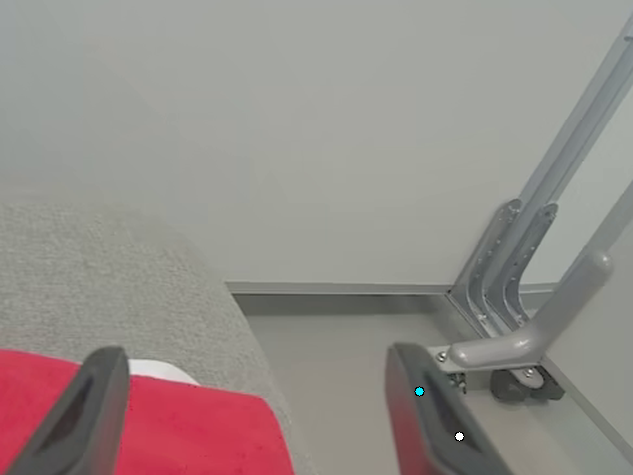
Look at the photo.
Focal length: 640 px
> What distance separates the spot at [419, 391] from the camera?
0.10 metres.
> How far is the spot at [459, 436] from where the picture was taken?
About 0.09 metres.
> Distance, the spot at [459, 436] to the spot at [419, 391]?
I'd say 0.01 metres.
